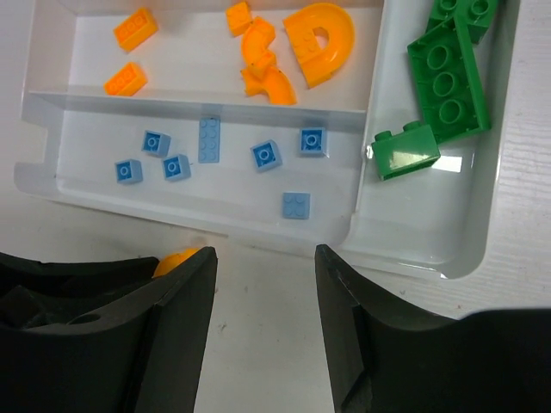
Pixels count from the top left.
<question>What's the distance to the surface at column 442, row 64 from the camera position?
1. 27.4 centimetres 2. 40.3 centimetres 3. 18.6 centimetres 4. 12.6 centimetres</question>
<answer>3</answer>
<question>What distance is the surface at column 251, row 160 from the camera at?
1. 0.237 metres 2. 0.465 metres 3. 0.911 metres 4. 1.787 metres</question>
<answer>1</answer>
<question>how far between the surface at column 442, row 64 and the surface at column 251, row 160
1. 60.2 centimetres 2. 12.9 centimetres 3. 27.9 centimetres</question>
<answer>2</answer>
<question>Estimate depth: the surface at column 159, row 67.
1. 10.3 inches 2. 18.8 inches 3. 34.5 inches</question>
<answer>1</answer>
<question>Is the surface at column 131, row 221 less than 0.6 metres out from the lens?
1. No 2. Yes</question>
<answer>2</answer>
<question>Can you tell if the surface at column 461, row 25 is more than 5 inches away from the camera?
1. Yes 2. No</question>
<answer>1</answer>
